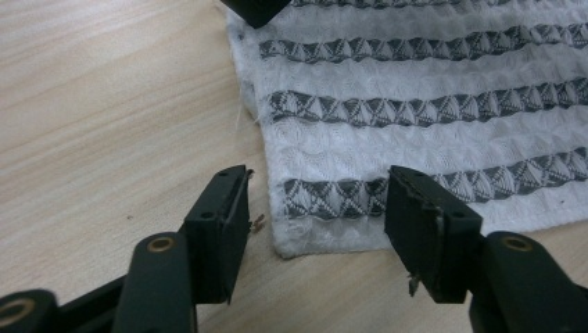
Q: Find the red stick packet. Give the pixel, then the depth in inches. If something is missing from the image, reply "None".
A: None
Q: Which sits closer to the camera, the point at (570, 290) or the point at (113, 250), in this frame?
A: point at (570, 290)
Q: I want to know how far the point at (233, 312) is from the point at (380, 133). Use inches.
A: 3.3
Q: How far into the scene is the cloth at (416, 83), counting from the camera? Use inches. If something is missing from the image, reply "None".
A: 5.3
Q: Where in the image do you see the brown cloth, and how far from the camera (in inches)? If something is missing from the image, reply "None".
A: None
